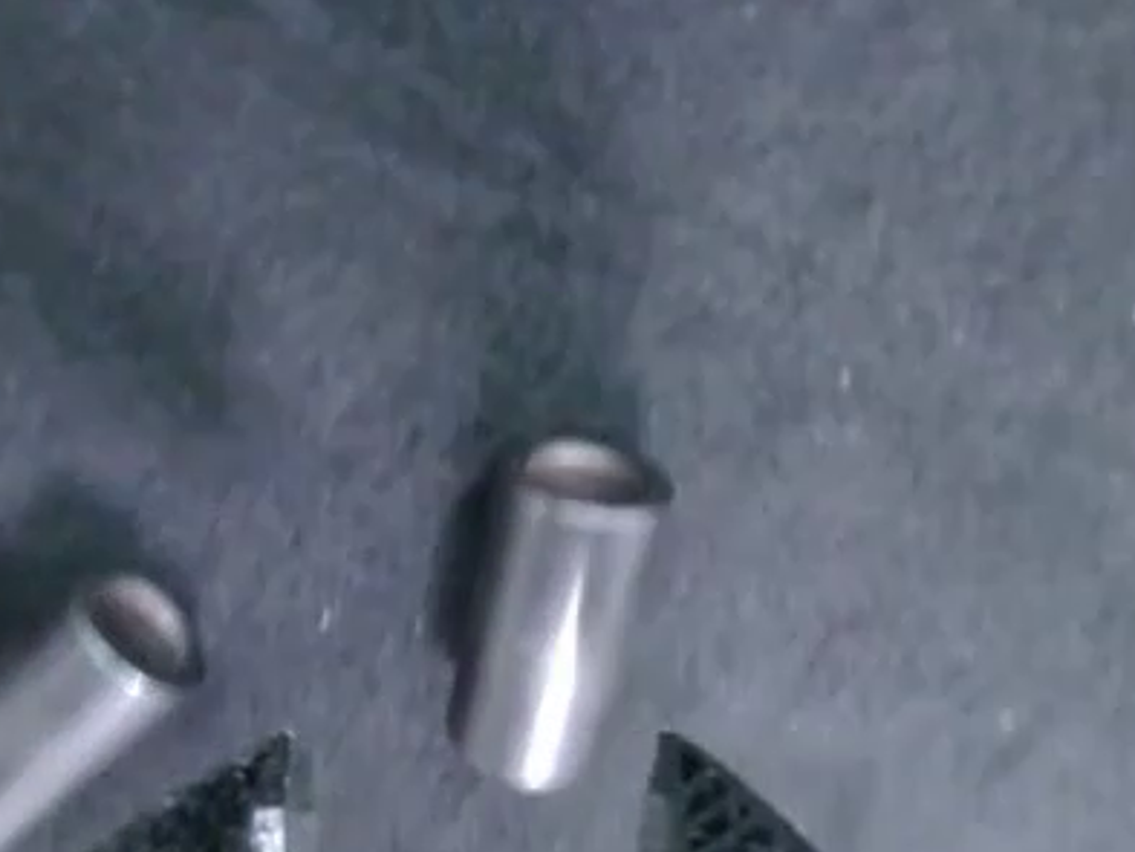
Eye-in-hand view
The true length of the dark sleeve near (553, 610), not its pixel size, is 1.5 inches.
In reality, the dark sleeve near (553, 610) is 0.7 inches wide.
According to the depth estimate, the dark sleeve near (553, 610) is 5.4 inches from the camera.
